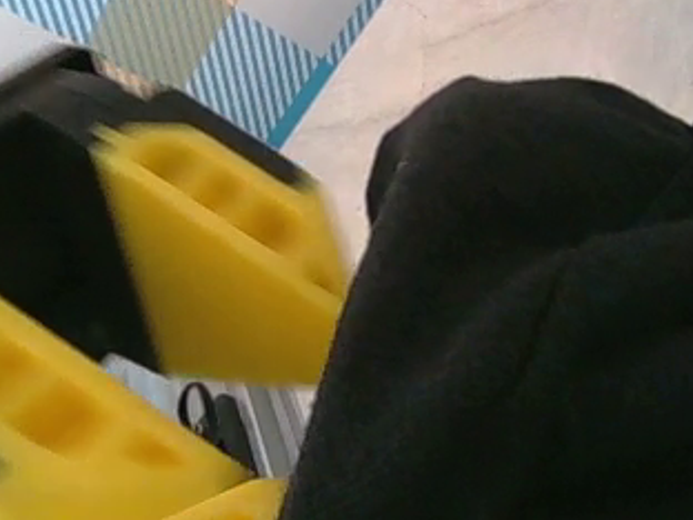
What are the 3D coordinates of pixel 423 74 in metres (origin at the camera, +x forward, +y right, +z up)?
(0.552, 0.048, 0.118)

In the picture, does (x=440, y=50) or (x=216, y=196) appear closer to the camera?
(x=216, y=196)

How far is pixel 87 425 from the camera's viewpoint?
12.1 centimetres

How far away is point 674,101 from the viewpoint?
38.2 centimetres

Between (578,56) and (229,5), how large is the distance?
1.037 ft

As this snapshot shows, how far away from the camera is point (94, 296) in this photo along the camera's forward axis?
19.0 centimetres

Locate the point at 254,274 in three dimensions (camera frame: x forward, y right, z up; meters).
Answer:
(0.153, -0.016, -0.002)

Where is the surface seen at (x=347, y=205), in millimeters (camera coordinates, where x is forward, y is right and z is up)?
(565, 0, 36)

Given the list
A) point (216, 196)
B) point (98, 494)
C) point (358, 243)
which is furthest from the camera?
point (358, 243)

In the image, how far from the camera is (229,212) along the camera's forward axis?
0.16 meters

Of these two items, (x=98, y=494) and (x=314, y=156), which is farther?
(x=314, y=156)

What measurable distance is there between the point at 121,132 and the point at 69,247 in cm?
3.4

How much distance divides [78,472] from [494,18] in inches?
17.67

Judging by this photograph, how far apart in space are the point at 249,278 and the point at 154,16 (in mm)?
543

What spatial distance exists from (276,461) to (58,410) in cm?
41.0

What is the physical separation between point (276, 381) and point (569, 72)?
323mm

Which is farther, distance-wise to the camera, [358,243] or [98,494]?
[358,243]

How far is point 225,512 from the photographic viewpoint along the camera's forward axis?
83 millimetres

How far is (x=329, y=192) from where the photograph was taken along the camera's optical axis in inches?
23.24

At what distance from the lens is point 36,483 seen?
113 millimetres

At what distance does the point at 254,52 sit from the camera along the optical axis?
687 mm

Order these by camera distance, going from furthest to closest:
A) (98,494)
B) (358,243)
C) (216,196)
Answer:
(358,243)
(216,196)
(98,494)

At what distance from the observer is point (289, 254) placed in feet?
0.51
